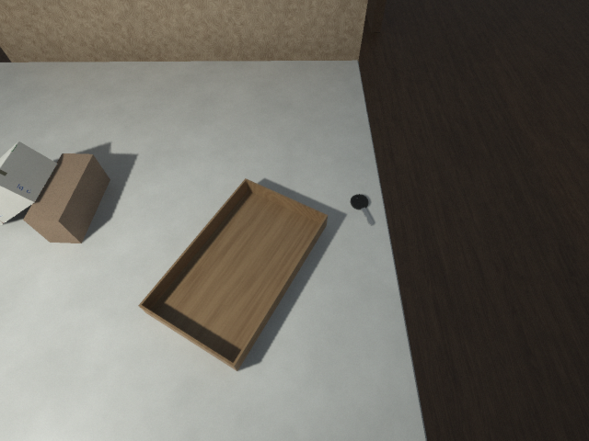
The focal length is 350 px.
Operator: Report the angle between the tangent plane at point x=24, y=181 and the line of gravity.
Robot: ~34 deg
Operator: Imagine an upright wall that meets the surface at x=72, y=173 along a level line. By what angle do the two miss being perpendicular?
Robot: ~0 deg
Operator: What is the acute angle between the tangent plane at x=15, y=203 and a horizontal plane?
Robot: ~90 deg
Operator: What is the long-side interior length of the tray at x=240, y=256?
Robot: ~21.1 cm
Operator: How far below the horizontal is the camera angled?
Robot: ~56 deg
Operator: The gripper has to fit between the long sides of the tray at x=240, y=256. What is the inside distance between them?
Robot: ~12.6 cm
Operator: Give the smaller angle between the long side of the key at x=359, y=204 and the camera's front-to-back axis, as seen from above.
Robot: ~26 deg
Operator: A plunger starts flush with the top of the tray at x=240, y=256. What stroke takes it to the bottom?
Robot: ~2.3 cm
